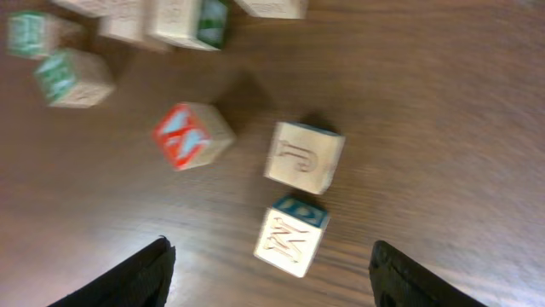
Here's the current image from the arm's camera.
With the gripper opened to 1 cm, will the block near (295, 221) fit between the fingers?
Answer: Nope.
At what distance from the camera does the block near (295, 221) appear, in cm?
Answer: Roughly 14.8 cm.
